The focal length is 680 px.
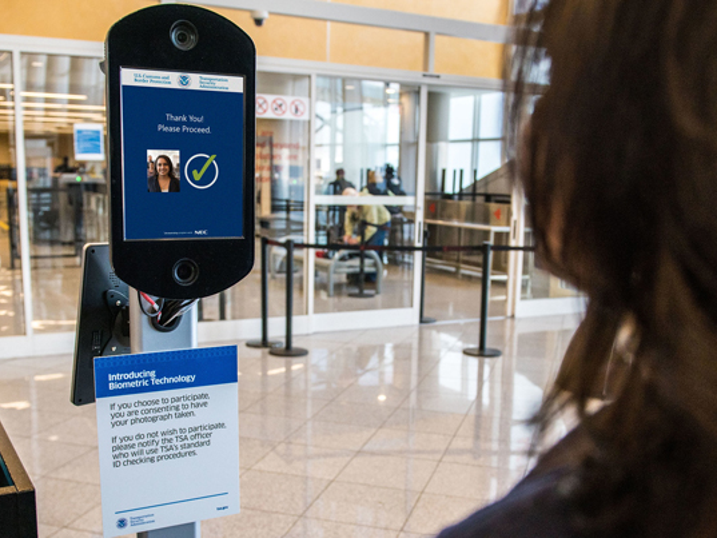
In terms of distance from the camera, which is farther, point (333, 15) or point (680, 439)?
point (333, 15)

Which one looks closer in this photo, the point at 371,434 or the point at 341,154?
the point at 371,434

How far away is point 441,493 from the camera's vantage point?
322cm

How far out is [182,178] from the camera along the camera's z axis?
2.91 ft

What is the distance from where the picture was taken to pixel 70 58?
17.6 ft

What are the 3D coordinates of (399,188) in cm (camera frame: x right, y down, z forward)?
(42, -82, 695)

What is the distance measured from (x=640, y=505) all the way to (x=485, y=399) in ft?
14.1

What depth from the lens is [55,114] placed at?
541 cm

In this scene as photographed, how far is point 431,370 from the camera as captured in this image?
534 centimetres

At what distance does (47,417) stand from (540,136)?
13.8 feet

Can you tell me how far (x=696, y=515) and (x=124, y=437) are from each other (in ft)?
2.37

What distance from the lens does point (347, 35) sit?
6.47 metres

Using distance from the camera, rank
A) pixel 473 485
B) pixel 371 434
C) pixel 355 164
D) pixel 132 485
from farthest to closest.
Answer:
pixel 355 164, pixel 371 434, pixel 473 485, pixel 132 485

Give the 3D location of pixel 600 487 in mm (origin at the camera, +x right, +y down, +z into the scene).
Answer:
(174, 158, 501)

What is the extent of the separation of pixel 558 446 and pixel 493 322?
690 cm

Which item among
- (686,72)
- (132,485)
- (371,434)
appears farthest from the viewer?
(371,434)

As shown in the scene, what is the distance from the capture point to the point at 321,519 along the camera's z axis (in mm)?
2927

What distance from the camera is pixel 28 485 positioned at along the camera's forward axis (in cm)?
101

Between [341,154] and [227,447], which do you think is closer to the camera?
[227,447]

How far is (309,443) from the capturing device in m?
3.77

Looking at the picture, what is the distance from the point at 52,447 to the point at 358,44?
4.61 meters

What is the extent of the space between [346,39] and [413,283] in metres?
2.52

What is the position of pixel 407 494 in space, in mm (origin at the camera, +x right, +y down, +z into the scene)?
(229, 1056, 3194)
